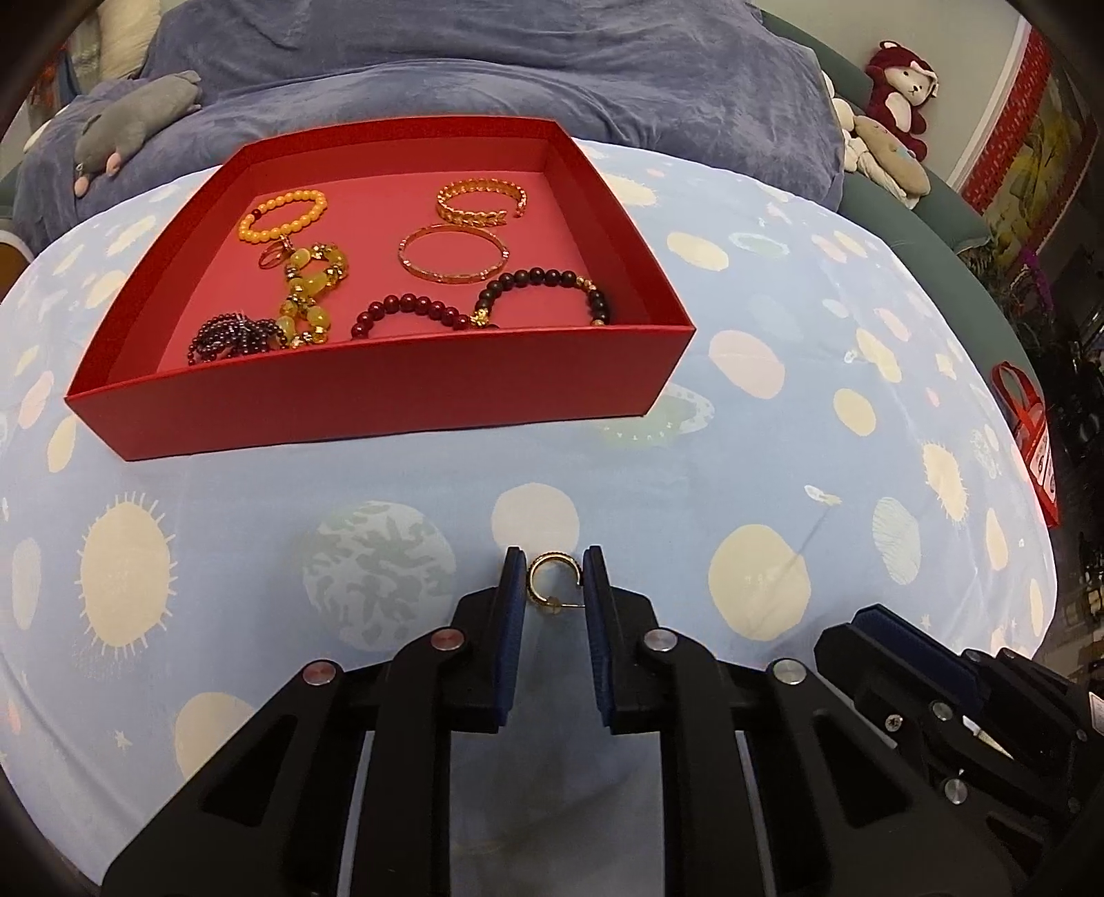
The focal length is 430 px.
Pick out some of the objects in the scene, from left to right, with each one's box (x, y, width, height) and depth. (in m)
red box: [66, 116, 628, 344], 0.135 m
black bead bracelet: [188, 313, 100, 53], 0.145 m
gold bangle: [238, 189, 90, 55], 0.194 m
dark red bead bracelet: [351, 293, 119, 46], 0.179 m
gold bangle: [437, 178, 90, 49], 0.224 m
black bead bracelet: [471, 267, 140, 61], 0.196 m

